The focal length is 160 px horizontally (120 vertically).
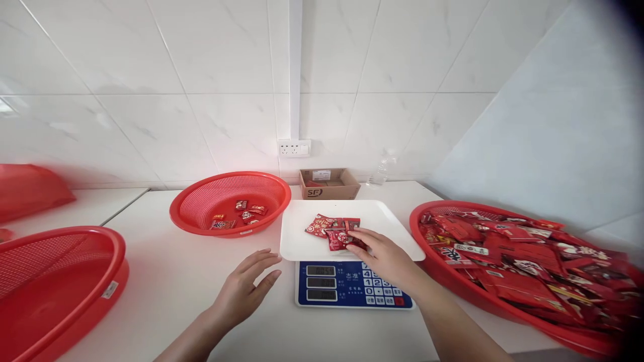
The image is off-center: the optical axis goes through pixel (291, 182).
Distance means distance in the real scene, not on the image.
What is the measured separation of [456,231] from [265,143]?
617mm

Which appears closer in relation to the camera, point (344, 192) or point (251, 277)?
point (251, 277)

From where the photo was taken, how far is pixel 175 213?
1.389 feet

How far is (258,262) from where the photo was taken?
0.27m

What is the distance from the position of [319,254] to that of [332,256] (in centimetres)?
2.7

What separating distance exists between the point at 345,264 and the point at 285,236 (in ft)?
0.48

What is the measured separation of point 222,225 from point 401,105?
76.1 cm

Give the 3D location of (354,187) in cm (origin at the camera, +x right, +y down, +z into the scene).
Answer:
(22.3, 2.5, 56.4)

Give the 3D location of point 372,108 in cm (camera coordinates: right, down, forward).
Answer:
(26.1, -31.2, 51.2)

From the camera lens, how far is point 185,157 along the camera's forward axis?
61.0 centimetres

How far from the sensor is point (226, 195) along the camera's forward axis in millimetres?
586

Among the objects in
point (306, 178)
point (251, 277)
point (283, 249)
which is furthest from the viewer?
point (306, 178)

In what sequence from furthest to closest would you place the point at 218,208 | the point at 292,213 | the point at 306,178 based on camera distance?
1. the point at 306,178
2. the point at 218,208
3. the point at 292,213

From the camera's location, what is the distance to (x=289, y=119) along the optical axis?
1.669 ft

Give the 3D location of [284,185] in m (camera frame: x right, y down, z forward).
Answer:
(-0.024, 0.017, 0.526)

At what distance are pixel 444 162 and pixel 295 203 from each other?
0.67 m

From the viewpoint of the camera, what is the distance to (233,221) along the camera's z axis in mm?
516

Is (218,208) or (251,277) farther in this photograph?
(218,208)

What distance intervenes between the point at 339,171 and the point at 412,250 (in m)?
0.43

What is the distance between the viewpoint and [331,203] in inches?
19.30

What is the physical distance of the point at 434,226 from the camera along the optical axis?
1.360ft

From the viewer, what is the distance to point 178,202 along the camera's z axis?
1.518 feet
